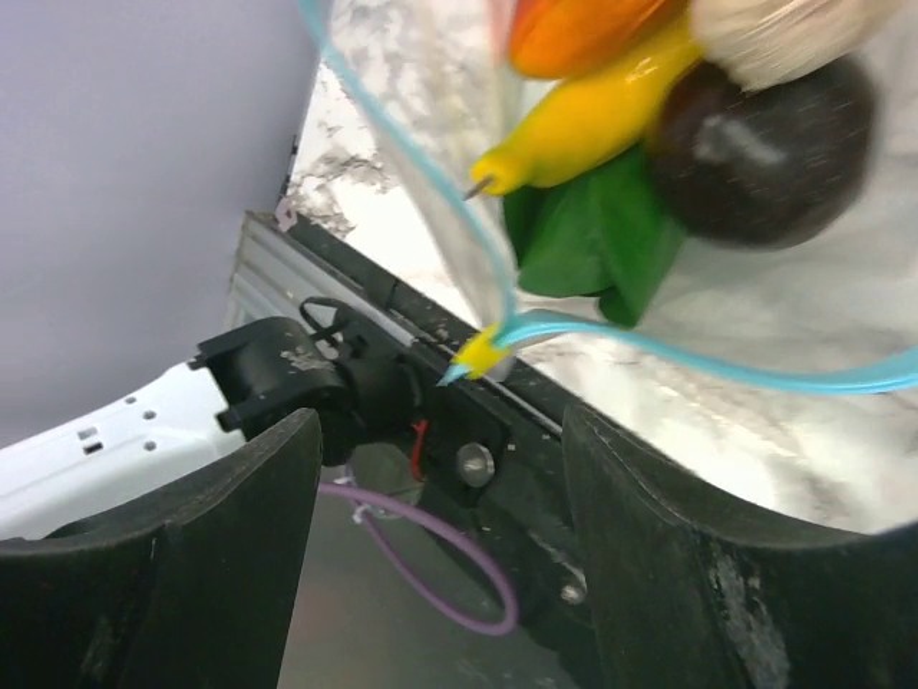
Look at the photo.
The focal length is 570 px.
Could you tell me how far to the left or right the pale garlic-like bulb is from the fingers?
Answer:
right: 7.8 centimeters
What is the remaining forward travel for the fingers to reach the pale garlic-like bulb?
Answer:
5.7 centimeters
